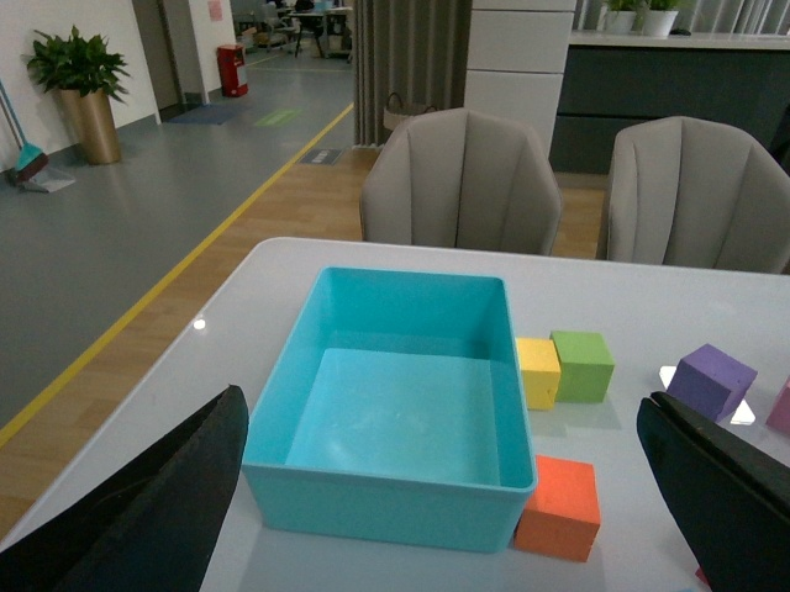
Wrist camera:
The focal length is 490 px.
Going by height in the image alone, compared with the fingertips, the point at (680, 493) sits lower.
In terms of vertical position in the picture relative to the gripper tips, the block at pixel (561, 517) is further down.
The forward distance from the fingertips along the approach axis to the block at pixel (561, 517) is 17.9 cm.
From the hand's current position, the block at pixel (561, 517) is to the right.
